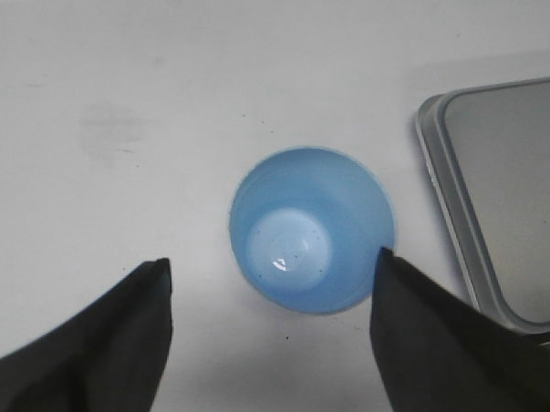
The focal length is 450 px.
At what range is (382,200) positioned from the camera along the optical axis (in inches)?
8.32

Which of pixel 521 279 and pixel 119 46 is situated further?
pixel 119 46

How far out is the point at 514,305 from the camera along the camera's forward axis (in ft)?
0.804

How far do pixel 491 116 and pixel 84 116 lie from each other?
0.252 metres

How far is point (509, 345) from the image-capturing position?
0.244 ft

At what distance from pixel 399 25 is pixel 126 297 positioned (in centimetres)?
30.4

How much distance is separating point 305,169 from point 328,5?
0.163 meters

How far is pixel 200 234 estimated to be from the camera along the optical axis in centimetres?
27.1

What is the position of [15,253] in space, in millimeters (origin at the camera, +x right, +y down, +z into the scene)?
(-148, 27, 257)

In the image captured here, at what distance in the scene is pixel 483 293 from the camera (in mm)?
253

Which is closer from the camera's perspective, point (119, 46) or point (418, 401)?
point (418, 401)

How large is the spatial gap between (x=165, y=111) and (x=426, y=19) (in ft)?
0.668

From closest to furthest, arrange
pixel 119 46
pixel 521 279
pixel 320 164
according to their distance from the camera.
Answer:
pixel 320 164
pixel 521 279
pixel 119 46

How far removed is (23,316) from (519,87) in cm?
32.0

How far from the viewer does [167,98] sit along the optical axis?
0.292 metres

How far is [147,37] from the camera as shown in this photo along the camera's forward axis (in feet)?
0.993

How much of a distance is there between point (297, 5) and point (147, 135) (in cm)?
14.7

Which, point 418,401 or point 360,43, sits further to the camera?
point 360,43

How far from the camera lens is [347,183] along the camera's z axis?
22.5 cm

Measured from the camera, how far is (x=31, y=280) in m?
0.254

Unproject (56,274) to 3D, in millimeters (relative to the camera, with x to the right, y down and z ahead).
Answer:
(-124, 39, 257)

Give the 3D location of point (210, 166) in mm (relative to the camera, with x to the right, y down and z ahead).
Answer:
(-41, -25, 283)

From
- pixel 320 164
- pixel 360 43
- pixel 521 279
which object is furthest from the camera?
pixel 360 43
